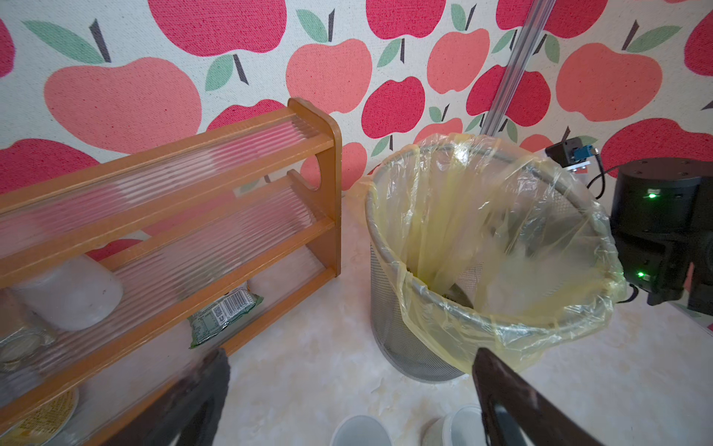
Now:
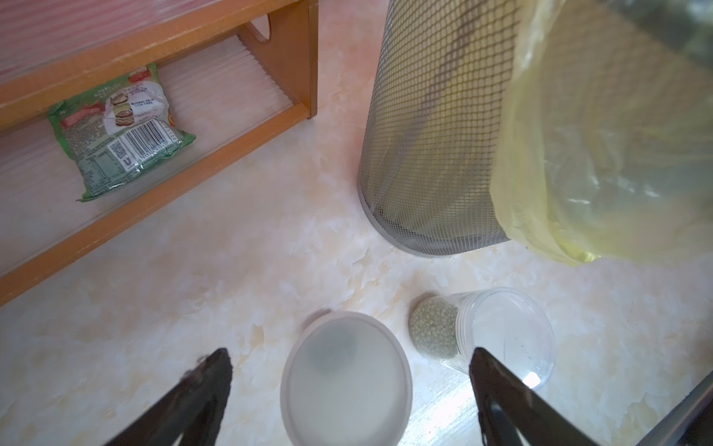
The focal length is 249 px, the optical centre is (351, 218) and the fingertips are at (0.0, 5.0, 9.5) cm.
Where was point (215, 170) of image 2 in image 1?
[273, 319]
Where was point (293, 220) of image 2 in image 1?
[324, 356]
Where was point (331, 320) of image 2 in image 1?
[347, 420]
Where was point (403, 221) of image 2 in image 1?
[406, 353]
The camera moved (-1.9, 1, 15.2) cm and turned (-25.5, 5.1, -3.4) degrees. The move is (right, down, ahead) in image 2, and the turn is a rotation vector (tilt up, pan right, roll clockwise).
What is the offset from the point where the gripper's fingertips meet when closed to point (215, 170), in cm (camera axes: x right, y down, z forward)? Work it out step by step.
Same point in image 1: (273, 319)
Lens distortion: small
With the camera's turn undone = (273, 319) rotated by (25.5, -5.1, 3.4) degrees = (252, 199)
Shift in x = 252 - 215 = 37 px
Pixels from centre = 252 - 351 = -99 px
Depth = (focal length × move right - pixels from centre × move ahead) / shift = (249 × (-1.9) - (-99) × 15.2) / 37 = (-473.1 - (-1504.8)) / 37 = 1031.7 / 37 = 27.9 cm
Right of the camera ≈ -15.4 cm
Down from the camera ≈ -5.1 cm
From the fingertips = (right, down, depth) - fingertips = (-15.4, -5.1, 27.9) - (0.0, 5.0, 9.5) = (-15.4, -10.1, 18.4) cm
Would closing now pinch that exact spot? no
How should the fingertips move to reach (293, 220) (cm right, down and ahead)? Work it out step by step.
Same point in image 1: (324, 356)
Lens distortion: small, but non-square pixels can throw off triangulation
Depth by eye ≈ 30.3 cm
Right of the camera = (x - centre x) × depth / focal length = (293 - 351) × 30.3 / 249 = -7.1 cm
Down from the camera = (y - centre y) × depth / focal length = (220 - 218) × 30.3 / 249 = 0.2 cm
From the fingertips = (right, down, depth) - fingertips = (-7.1, 0.2, 30.3) - (0.0, 5.0, 9.5) = (-7.1, -4.8, 20.8) cm
Would closing now pinch that exact spot? no
